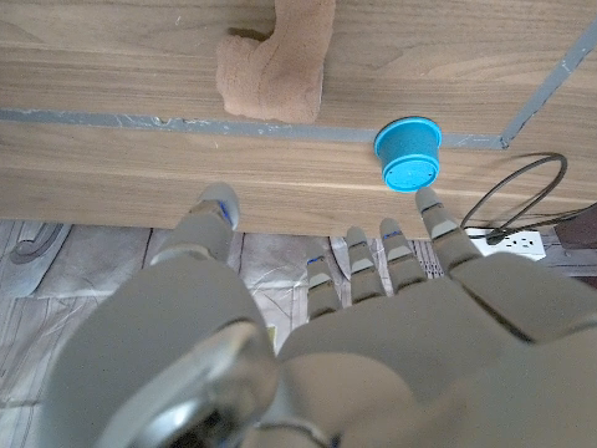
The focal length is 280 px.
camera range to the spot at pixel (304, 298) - 48.5 centimeters
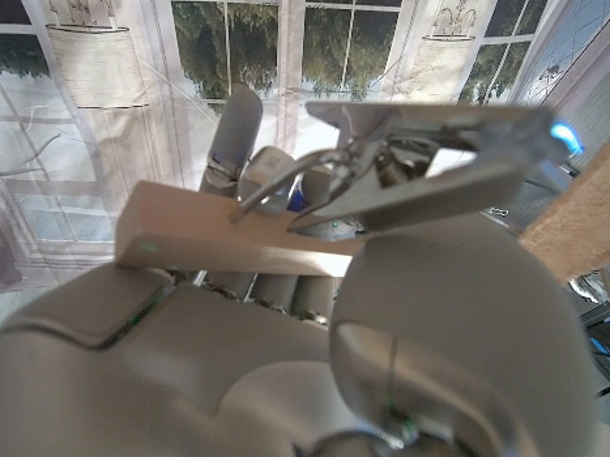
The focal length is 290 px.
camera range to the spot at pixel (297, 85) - 49.8 centimeters
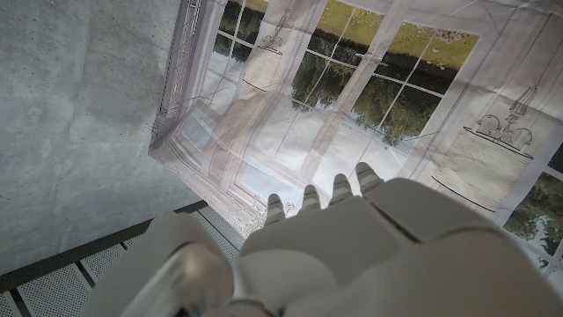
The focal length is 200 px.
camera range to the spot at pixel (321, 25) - 53.0 centimeters
